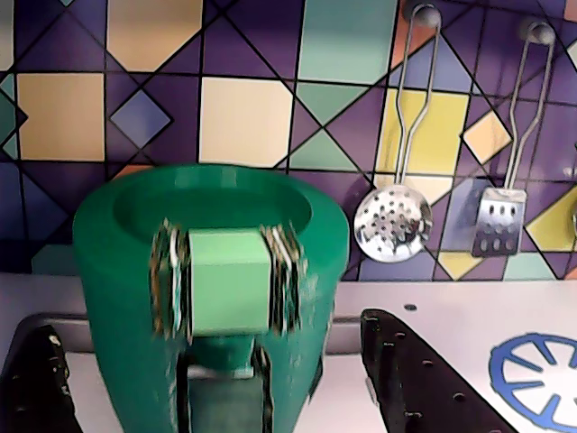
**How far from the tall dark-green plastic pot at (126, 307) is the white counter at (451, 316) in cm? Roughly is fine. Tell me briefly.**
About 26 centimetres apart.

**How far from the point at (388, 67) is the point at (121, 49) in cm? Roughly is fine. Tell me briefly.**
About 14 centimetres apart.

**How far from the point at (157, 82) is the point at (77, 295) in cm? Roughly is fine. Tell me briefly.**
About 13 centimetres apart.

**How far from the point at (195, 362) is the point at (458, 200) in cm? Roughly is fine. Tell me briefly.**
About 27 centimetres apart.

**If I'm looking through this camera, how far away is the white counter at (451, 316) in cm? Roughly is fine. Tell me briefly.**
38 centimetres, roughly.

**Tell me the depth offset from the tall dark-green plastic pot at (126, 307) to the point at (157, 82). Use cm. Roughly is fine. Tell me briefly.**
Estimated 13 centimetres.

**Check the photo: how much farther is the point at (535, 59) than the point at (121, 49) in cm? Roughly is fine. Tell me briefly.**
My estimate is 6 centimetres.

